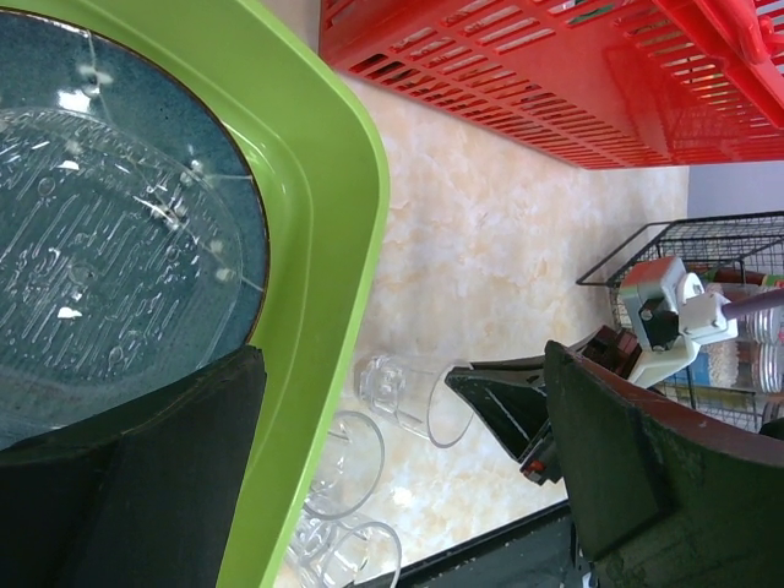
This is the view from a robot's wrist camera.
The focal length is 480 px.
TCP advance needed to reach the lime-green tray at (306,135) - 6.8 inches
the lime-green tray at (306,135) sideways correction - 2.3 inches left
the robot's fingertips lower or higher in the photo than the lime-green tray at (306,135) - lower
